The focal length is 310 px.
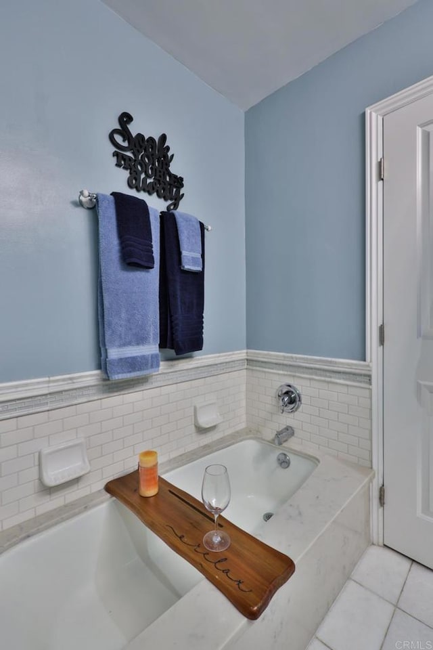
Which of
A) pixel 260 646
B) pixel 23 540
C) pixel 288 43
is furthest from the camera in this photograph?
pixel 288 43

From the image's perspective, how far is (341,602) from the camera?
1.17 metres

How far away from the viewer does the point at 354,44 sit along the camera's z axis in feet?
4.84

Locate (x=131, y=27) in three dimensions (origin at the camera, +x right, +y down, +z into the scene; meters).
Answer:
(-0.39, -1.37, 1.41)

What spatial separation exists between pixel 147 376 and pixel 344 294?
1074 mm

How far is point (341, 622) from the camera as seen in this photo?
3.59 ft

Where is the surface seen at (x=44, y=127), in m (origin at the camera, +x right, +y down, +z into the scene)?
(-0.66, -0.75, 1.17)

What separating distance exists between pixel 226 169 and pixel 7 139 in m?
1.18

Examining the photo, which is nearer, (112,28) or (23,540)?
(23,540)

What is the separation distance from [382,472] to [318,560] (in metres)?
0.59

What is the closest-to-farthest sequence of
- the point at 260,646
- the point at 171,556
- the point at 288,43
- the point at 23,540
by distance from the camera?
1. the point at 260,646
2. the point at 23,540
3. the point at 171,556
4. the point at 288,43

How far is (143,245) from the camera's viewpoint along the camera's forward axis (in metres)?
1.32

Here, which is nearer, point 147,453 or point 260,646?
point 260,646

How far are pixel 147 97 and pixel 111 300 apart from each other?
1.03m

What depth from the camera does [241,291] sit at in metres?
2.01

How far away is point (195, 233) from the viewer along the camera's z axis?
1537mm

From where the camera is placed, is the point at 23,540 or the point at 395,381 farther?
the point at 395,381

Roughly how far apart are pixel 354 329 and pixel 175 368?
3.07 ft

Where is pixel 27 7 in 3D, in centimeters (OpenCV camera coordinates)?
(-70, -117, 112)

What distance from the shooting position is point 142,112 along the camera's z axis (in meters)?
1.46

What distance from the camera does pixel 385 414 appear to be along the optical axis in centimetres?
143

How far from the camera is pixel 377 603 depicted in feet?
3.78

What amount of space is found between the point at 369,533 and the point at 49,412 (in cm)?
155
